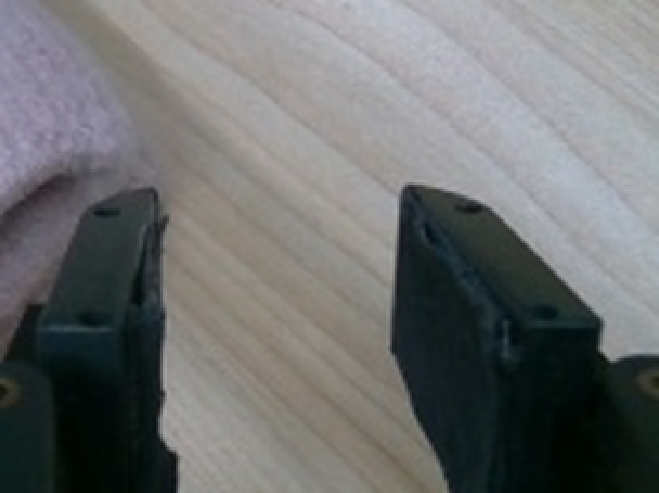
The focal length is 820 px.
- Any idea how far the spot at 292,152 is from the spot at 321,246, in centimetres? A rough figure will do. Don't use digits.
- Two centimetres
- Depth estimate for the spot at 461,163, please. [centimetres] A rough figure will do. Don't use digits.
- Sixteen centimetres
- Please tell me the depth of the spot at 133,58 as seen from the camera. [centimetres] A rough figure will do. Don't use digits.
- Sixteen centimetres
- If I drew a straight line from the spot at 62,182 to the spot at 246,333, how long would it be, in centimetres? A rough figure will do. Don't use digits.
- Five centimetres
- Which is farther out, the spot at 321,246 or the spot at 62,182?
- The spot at 321,246
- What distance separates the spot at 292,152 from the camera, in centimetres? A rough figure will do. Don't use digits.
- Sixteen centimetres
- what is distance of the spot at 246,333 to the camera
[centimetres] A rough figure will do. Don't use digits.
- Fifteen centimetres
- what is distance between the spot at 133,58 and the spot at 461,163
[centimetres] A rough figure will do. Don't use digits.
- Seven centimetres
